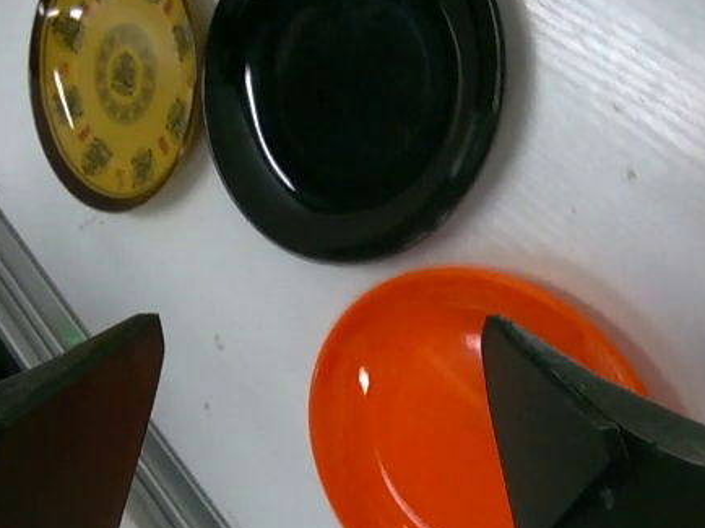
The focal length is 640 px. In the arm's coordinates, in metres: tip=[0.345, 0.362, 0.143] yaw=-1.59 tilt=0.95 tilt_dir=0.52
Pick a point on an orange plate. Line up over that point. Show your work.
Orange plate: at (403, 445)
Spot straight below the gripper: (497, 278)
Gap right in the picture ≈ -0.046 m
Gap up in the picture ≈ -0.079 m
Picture right, in the arm's axes = (cos(yaw), sin(yaw)) = (cos(-1.59), sin(-1.59)) = (-0.019, -1.000)
Picture up, in the arm's axes = (-sin(yaw), cos(yaw)) = (1.000, -0.019)
Move = gap right × picture right + gap up × picture up = -0.046 × (-0.019, -1.000) + (-0.079) × (1.000, -0.019) = (-0.078, 0.048) m
New position = tip + move = (0.345, 0.362) + (-0.078, 0.048) = (0.267, 0.410) m
Length of the move = √((-0.078)² + 0.048²) = 0.092 m
Lined up before moving (within 0.02 m)? 0.092 ≥ 0.02, so no
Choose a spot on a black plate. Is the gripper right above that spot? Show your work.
Black plate: at (353, 72)
Spot straight below the gripper: (497, 278)
Gap right in the picture ≈ -0.070 m
Gap up in the picture ≈ 0.083 m
Picture right, in the arm's axes = (cos(yaw), sin(yaw)) = (cos(-1.59), sin(-1.59)) = (-0.019, -1.000)
Picture up, in the arm's axes = (-sin(yaw), cos(yaw)) = (1.000, -0.019)
Move = gap right × picture right + gap up × picture up = -0.070 × (-0.019, -1.000) + 0.083 × (1.000, -0.019) = (0.084, 0.068) m
New position = tip + move = (0.345, 0.362) + (0.084, 0.068) = (0.429, 0.430) m
Length of the move = √(0.084² + 0.068²) = 0.108 m
Lined up (within 0.02 m)? 0.108 ≥ 0.02, so no
